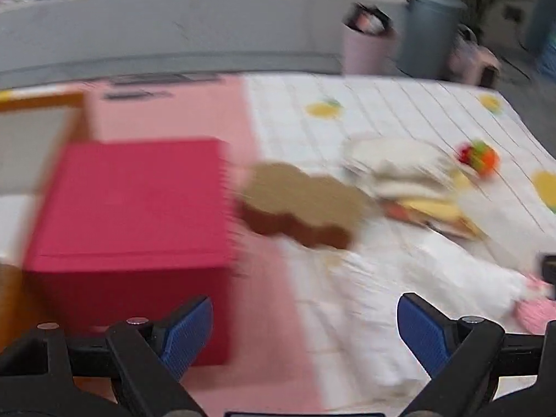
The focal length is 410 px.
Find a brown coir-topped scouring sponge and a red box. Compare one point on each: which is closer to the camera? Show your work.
Brown coir-topped scouring sponge: at (313, 209), depth ≈ 36.7 cm
Red box: at (130, 236), depth ≈ 20.3 cm
Compare the depths: 20.3 < 36.7
Closer to the camera: red box
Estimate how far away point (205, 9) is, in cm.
152.9
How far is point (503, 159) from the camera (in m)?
0.540
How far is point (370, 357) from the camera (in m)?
0.260
